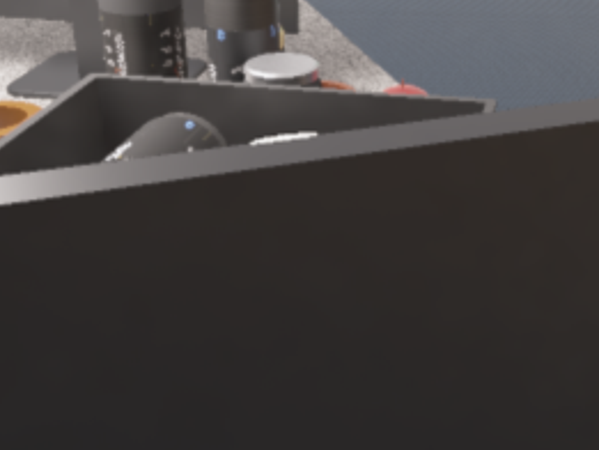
Q1. What depth would a depth sensor at the camera report for point 200,113?
A: 1.024 m
B: 0.653 m
A1. A

Q2. How far does point 393,223 lie from the point of view of this shot?
A: 0.722 m
B: 0.343 m
A2. B

Q3. Taking 2 m as the threshold, is point 331,65 beyond it from the camera?
A: No
B: Yes
A3. A

Q4. What distance separates point 409,152 from the camera?
A: 0.570 m
B: 0.333 m
A4. B

Q5. Please determine how far apart point 393,223 and point 331,65 are.
A: 1.108 m
B: 0.686 m
C: 0.424 m
A5. A

Q6. does point 196,42 sit closer to the lens than point 33,164 does
A: Yes
B: No
A6. B

Q7. how far away is point 42,83 from the camera in this shot
A: 1.357 m
B: 0.818 m
A7. A

Q8. Distance of point 196,42 relative to point 42,83?
A: 0.147 m
B: 0.266 m
A8. B

